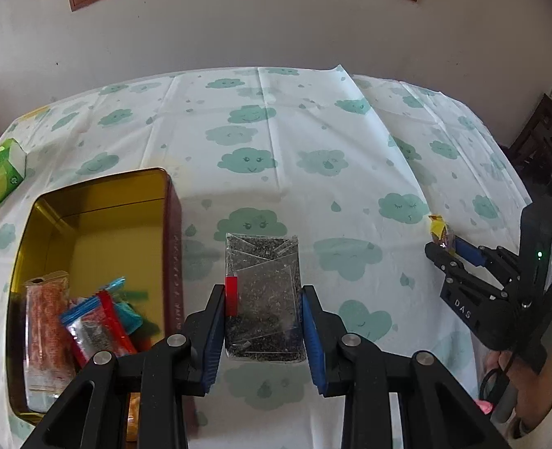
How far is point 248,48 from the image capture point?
911 mm

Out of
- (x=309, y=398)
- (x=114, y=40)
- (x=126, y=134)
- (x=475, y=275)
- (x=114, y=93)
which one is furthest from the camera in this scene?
(x=114, y=40)

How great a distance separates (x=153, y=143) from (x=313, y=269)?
0.263 meters

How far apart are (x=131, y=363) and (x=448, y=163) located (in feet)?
1.482

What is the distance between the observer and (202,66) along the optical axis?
0.950 meters

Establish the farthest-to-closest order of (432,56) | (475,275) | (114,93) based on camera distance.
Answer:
(432,56), (114,93), (475,275)

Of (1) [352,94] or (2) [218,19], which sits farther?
(2) [218,19]

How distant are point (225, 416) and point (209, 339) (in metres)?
0.135

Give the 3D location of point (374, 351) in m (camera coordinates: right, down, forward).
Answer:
(0.031, 0.040, 0.068)

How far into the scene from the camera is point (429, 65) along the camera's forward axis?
970mm

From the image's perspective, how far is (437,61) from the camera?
3.094ft

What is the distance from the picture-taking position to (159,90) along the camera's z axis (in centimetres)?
38.5

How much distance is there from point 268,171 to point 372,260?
0.492 ft

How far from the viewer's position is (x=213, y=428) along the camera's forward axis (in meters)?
0.146

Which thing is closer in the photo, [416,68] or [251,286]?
[251,286]

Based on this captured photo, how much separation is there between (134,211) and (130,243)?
37mm

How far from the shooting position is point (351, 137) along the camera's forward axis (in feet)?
1.097

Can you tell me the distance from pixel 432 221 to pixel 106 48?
52.75 inches

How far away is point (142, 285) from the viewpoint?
204mm

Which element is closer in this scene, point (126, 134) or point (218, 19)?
point (126, 134)

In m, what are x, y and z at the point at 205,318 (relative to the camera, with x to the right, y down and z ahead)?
(-0.026, 0.035, 0.087)

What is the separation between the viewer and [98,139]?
0.309 metres

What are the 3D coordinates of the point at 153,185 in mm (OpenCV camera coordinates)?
(-119, -39, 226)
